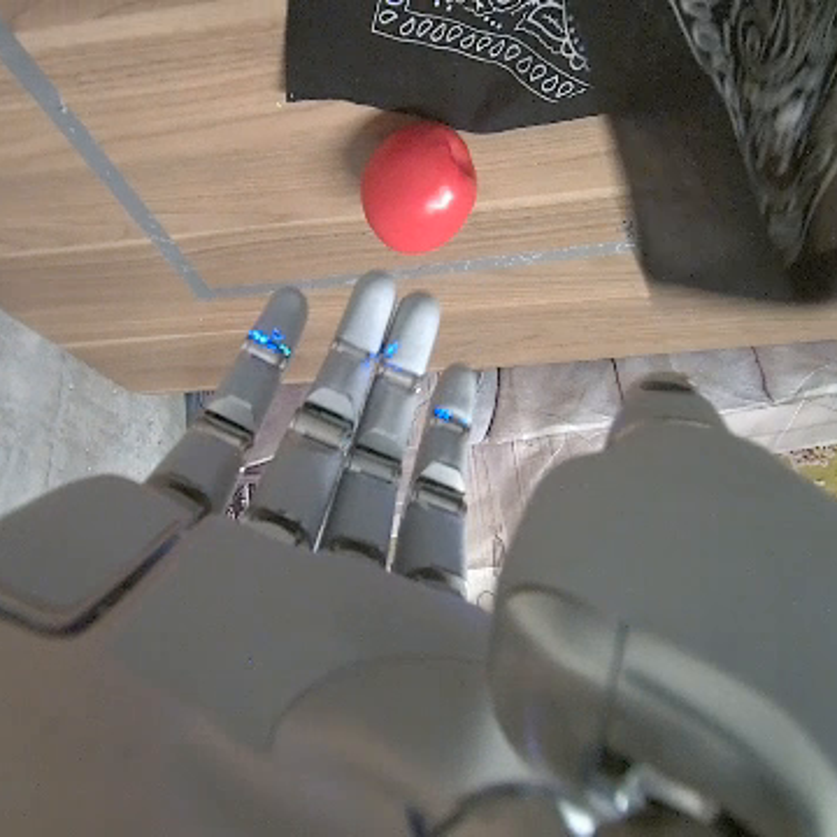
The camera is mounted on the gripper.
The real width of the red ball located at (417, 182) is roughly 8 centimetres.
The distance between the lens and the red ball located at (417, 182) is 33 centimetres.
